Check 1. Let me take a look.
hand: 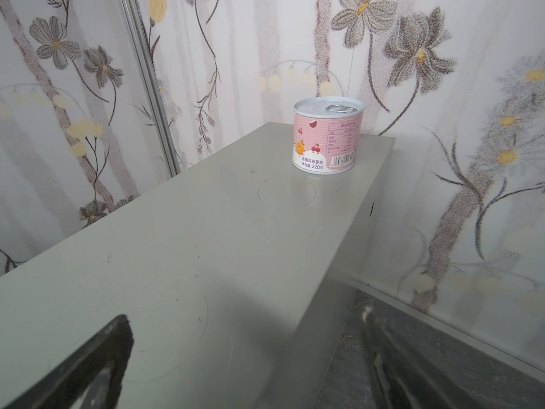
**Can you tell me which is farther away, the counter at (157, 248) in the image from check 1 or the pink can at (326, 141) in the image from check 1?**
The pink can.

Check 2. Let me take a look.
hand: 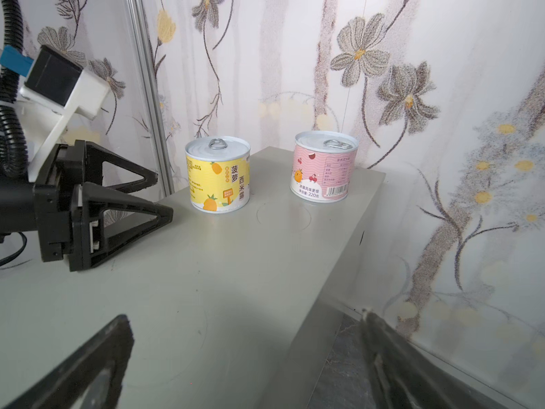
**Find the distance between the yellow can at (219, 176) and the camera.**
24.6 centimetres.

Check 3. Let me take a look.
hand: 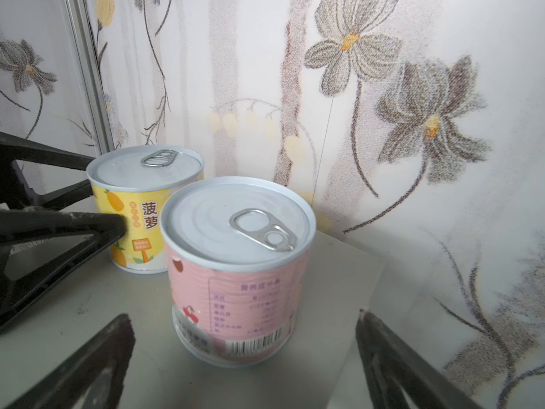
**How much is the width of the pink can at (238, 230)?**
6.1 centimetres.

